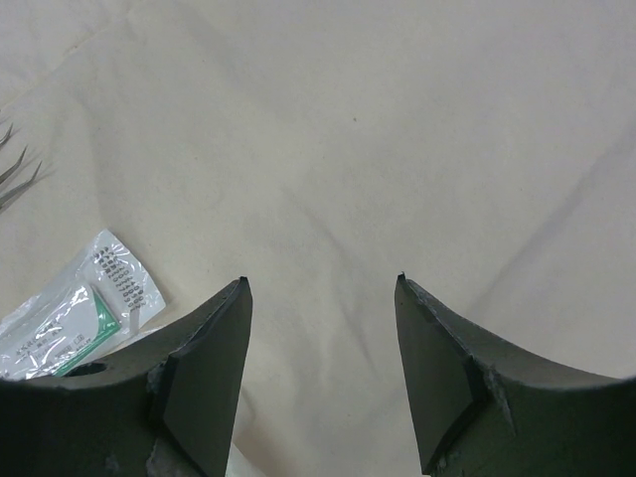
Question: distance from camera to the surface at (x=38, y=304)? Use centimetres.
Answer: Depth: 24.4 cm.

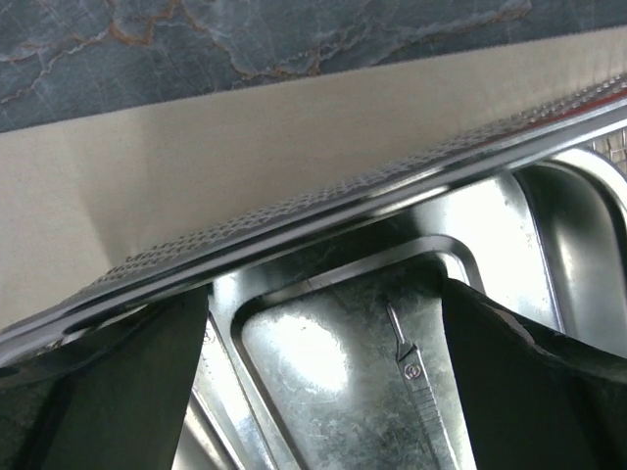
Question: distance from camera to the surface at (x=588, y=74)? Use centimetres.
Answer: Depth: 13.9 cm.

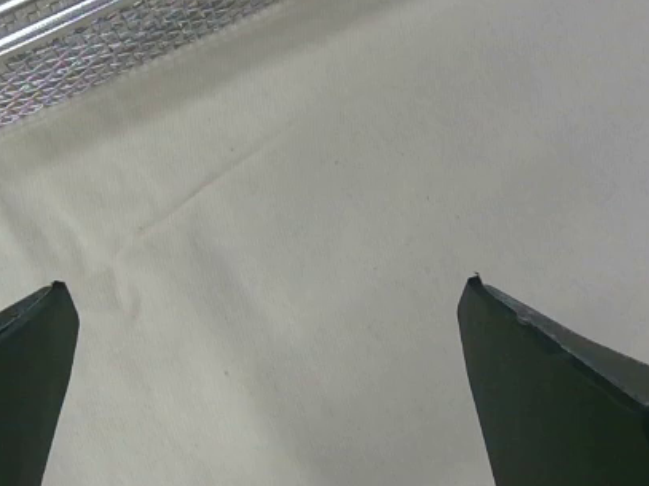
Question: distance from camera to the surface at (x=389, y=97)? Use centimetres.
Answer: Depth: 27.0 cm.

